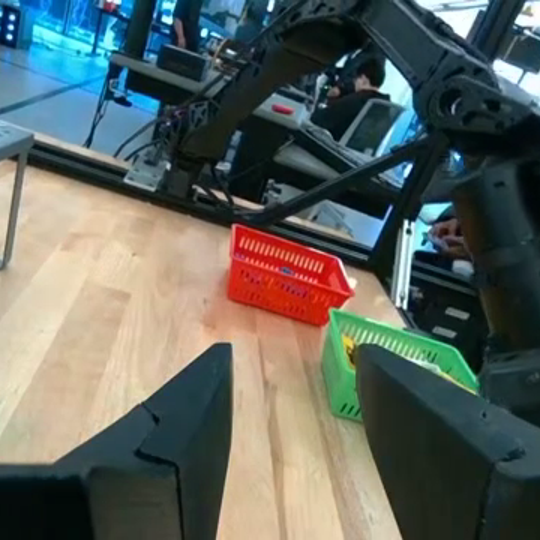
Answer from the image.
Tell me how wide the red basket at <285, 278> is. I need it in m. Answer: 0.141 m or so.
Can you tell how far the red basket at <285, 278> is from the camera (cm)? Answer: Somewhere near 55.5 cm.
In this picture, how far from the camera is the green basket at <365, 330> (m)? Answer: Close to 0.510 m.
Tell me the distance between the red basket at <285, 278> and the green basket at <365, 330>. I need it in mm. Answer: That's roughly 107 mm.
